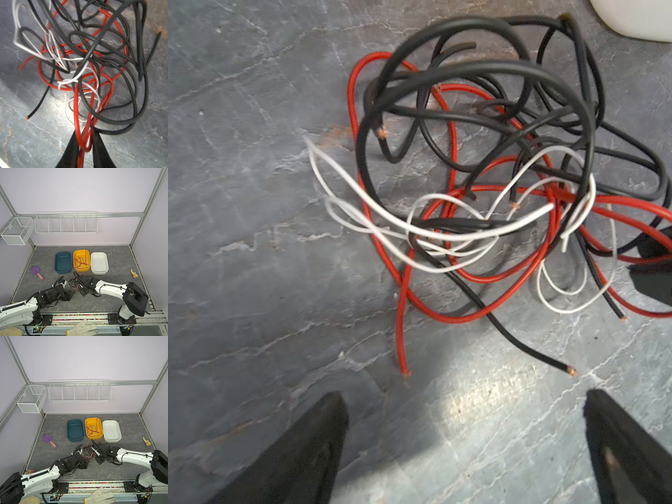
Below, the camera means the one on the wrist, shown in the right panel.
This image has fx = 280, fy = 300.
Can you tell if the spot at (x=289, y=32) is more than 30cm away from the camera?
No.

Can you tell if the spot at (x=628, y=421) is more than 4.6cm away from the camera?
Yes.

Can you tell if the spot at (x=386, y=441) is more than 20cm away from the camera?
No.

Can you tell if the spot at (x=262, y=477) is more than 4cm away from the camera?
Yes.

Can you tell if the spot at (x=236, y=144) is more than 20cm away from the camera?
No.

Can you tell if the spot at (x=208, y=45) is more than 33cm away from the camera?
No.

